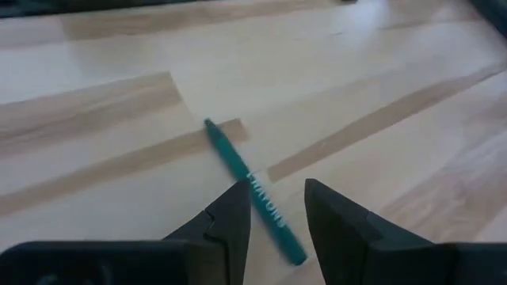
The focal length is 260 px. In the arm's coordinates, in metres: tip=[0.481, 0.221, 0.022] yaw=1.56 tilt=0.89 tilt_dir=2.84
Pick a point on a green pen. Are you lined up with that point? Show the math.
Green pen: at (289, 245)
Where the gripper would land if it went straight down: (255, 204)
Gap right in the picture: about 0.018 m
Gap up in the picture: about -0.020 m
Picture right, in the arm's axes = (cos(yaw), sin(yaw)) = (cos(1.56), sin(1.56)) = (0.011, 1.000)
Picture up, in the arm's axes = (-sin(yaw), cos(yaw)) = (-1.000, 0.011)
Move = gap right * picture right + gap up * picture up = 0.018 * (0.011, 1.000) + (-0.020) * (-1.000, 0.011) = (0.020, 0.018) m
Goal = tip + move = (0.481, 0.221) + (0.020, 0.018) = (0.501, 0.239) m
Length of the move = sqrt(0.020^2 + 0.018^2) = 0.027 m
Lined up (within 0.02 m)? 0.027 >= 0.02, so no
